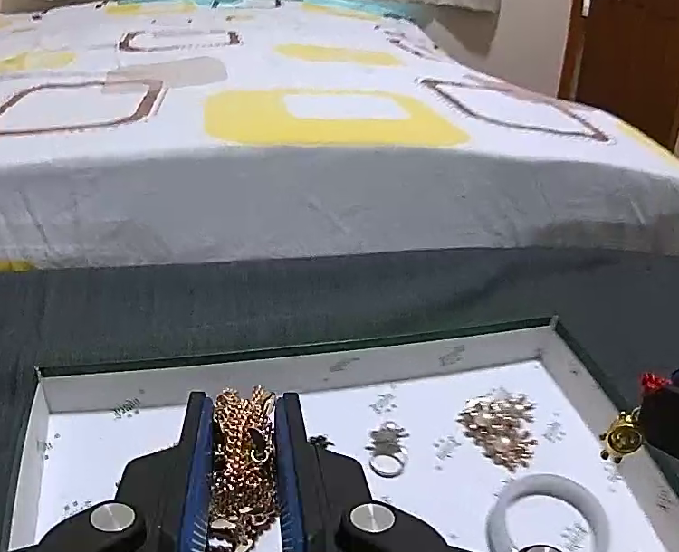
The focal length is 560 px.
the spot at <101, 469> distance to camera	259 millimetres
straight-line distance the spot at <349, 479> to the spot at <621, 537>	250 millimetres
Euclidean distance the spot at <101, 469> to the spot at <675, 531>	312 millimetres
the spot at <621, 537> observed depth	253 millimetres
